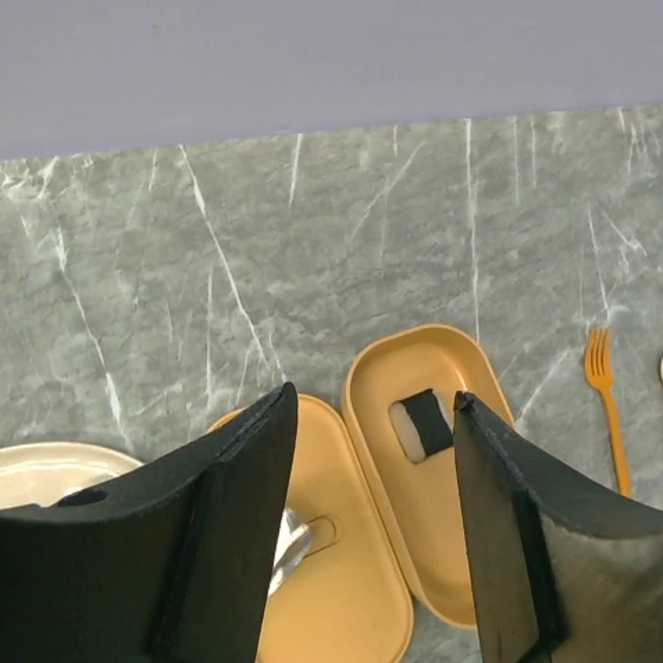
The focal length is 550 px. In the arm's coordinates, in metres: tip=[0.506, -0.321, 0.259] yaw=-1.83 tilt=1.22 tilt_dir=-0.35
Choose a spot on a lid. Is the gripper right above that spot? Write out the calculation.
Lid: at (38, 473)
Spot straight below the gripper: (301, 472)
Gap right in the image ~ -0.156 m
Gap up in the image ~ -0.007 m
Image right, in the arm's axes = (cos(yaw), sin(yaw)) = (cos(-1.83), sin(-1.83)) = (-0.256, -0.967)
Image up, in the arm's axes = (-sin(yaw), cos(yaw)) = (0.967, -0.256)
Move = gap right * image right + gap up * image up = -0.156 * (-0.256, -0.967) + (-0.007) * (0.967, -0.256) = (0.033, 0.153) m
Goal = tip + move = (0.506, -0.321) + (0.033, 0.153) = (0.539, -0.168) m
Length of the move = sqrt(0.033**2 + 0.153**2) = 0.157 m
Lined up (within 0.02 m)? 0.157 >= 0.02, so no
